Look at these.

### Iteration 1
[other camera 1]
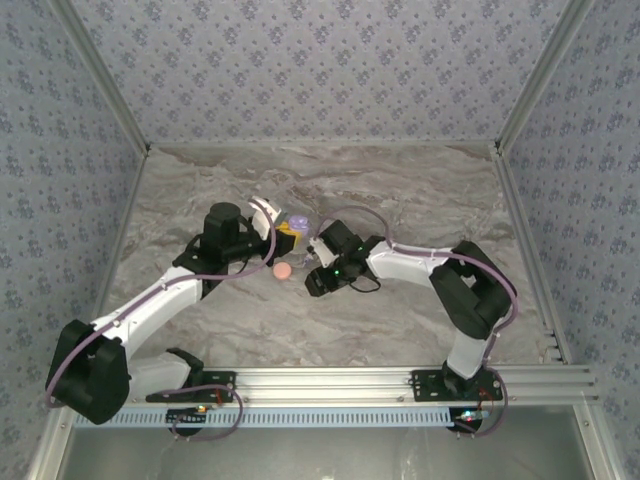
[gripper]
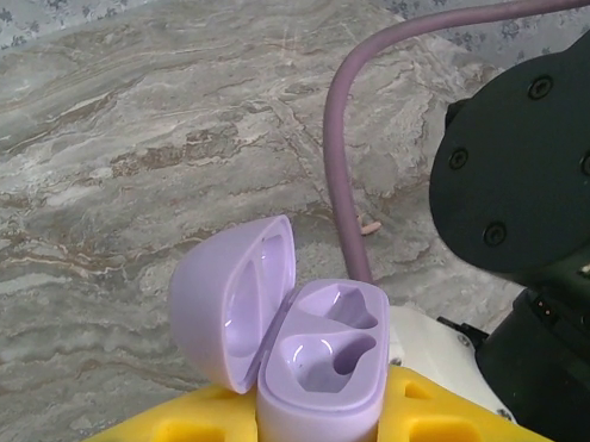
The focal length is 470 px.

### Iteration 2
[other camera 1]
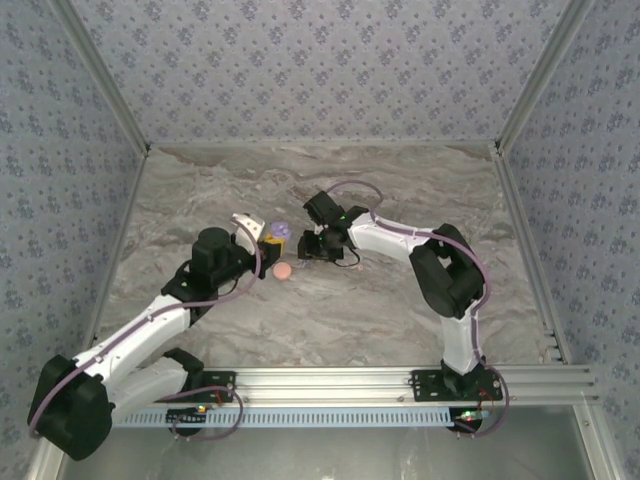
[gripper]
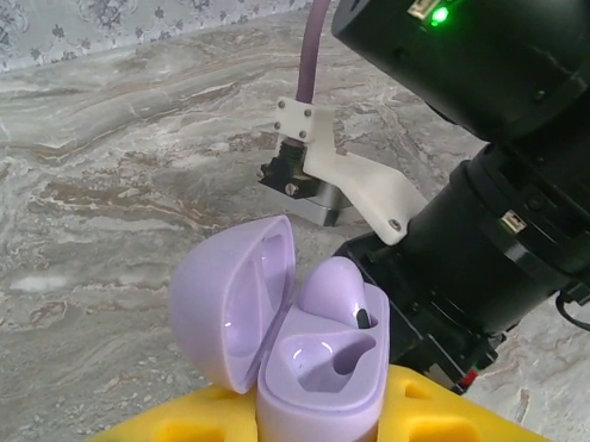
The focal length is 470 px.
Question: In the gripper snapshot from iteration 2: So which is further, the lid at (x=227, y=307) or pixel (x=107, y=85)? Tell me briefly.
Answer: Looks like pixel (x=107, y=85).

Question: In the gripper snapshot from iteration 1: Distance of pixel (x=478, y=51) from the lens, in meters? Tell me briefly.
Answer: Somewhere near 0.688 m.

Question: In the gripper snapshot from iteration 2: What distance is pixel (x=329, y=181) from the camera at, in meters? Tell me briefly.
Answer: The depth is 0.197 m.

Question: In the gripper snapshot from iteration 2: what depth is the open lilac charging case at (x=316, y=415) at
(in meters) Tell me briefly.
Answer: It's roughly 0.065 m from the lens.

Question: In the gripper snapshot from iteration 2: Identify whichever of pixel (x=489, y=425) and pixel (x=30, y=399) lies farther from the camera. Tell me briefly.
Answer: Looks like pixel (x=30, y=399).

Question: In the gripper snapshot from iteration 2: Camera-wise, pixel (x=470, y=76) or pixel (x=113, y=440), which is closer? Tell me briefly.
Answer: pixel (x=113, y=440)

